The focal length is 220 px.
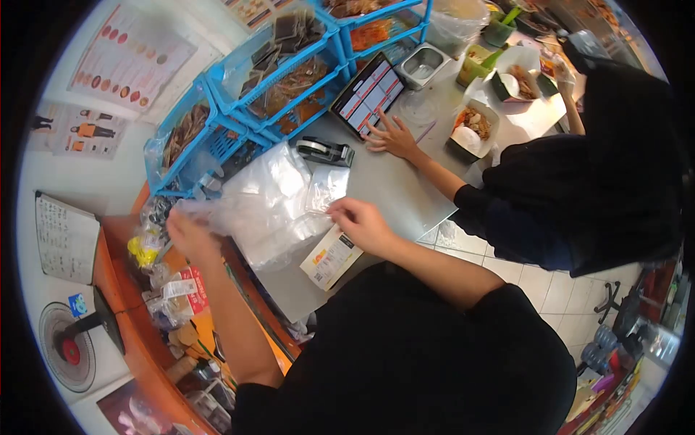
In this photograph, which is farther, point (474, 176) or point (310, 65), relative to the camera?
point (474, 176)

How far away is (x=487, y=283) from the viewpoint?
0.352 m

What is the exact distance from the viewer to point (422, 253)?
39.2 cm

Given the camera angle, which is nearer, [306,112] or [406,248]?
[406,248]

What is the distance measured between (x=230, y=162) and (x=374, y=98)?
1.736 ft

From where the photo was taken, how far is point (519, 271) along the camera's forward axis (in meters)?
1.389

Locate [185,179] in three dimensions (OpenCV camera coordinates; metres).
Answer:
(-0.597, -0.160, 0.580)

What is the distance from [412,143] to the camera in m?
0.602

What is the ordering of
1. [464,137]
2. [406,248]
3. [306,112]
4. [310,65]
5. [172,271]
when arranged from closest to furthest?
[406,248]
[310,65]
[464,137]
[306,112]
[172,271]

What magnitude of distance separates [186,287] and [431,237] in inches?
57.17

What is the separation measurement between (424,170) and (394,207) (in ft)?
0.466

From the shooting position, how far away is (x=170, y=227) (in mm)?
304

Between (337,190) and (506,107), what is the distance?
67.6 cm

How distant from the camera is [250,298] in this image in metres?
0.755

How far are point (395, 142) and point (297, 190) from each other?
313 millimetres

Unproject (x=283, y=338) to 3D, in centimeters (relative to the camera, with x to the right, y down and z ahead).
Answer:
(-30.3, 45.1, 78.2)

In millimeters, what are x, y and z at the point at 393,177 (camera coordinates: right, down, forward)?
(106, -149, 665)

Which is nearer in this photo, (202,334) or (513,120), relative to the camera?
(513,120)

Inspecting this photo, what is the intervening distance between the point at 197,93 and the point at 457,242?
1634mm

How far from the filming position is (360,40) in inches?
19.35

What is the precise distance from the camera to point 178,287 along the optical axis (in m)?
0.617

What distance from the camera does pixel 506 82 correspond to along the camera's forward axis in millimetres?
527

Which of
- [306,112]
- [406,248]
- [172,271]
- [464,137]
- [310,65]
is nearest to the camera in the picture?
[406,248]
